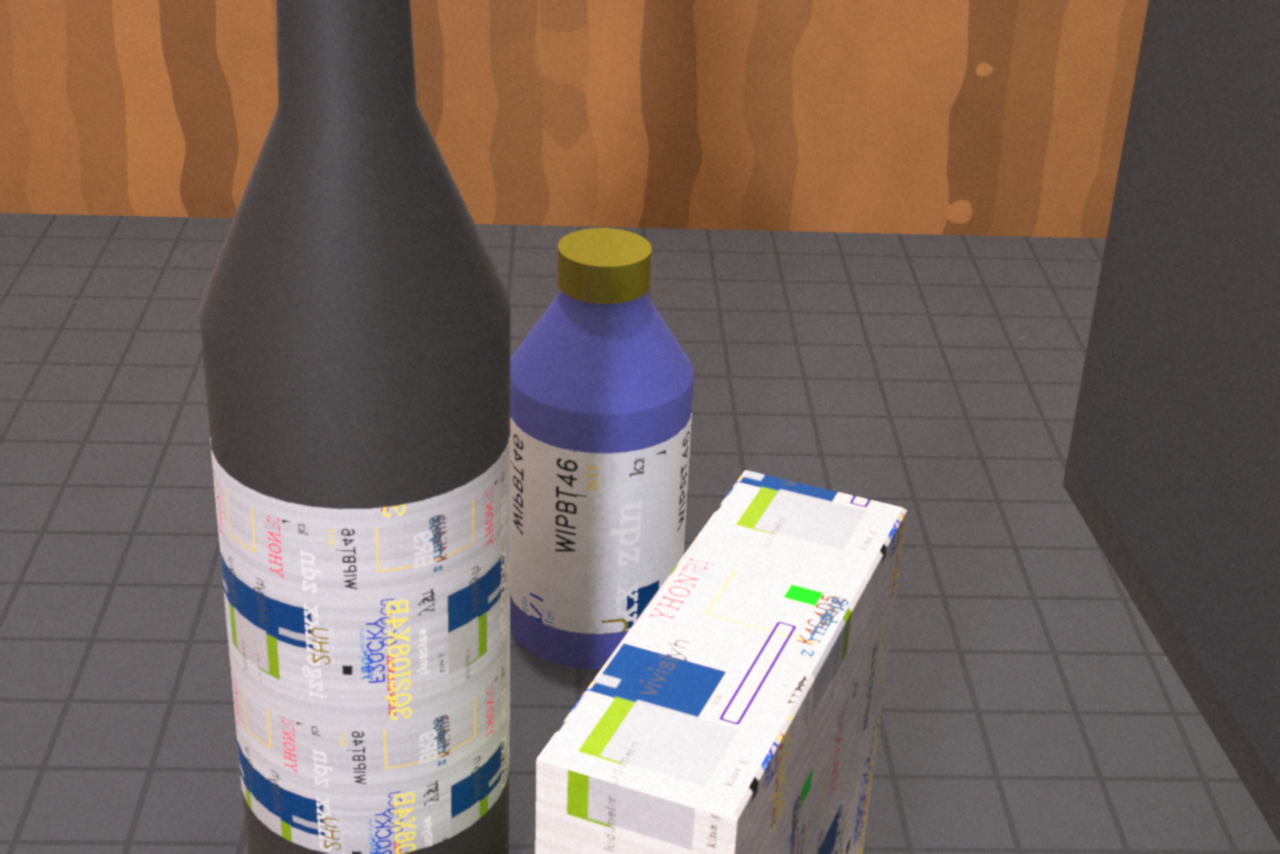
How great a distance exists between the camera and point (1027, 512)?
2.407ft

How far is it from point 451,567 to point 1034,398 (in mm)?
424

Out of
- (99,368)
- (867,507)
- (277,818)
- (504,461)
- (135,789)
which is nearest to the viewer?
(867,507)

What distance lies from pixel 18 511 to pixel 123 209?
0.284 m

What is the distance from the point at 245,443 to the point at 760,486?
0.442ft

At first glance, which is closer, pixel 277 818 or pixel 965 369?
pixel 277 818

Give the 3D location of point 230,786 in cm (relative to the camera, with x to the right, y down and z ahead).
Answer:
(-12.8, 11.2, 57.6)

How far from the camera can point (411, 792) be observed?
1.596ft

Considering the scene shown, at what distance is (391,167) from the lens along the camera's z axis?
0.420 meters

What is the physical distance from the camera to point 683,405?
60.2 cm

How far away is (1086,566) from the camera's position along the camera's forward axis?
27.62 inches

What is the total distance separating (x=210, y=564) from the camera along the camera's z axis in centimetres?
68.1

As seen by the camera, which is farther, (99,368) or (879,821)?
(99,368)

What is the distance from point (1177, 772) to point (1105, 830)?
0.041 m

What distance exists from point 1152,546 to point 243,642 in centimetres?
23.0

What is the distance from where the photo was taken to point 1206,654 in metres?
0.418

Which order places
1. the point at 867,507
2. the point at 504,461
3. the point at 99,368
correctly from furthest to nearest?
1. the point at 99,368
2. the point at 504,461
3. the point at 867,507

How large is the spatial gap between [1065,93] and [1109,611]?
35.2 centimetres

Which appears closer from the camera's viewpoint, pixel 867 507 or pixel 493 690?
pixel 867 507

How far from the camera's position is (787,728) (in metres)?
0.311

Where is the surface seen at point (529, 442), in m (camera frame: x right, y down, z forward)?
(-0.036, 0.005, 0.601)

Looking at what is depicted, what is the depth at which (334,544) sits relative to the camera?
0.444m

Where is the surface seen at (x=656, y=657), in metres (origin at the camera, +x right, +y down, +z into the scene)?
(0.003, 0.041, 0.325)
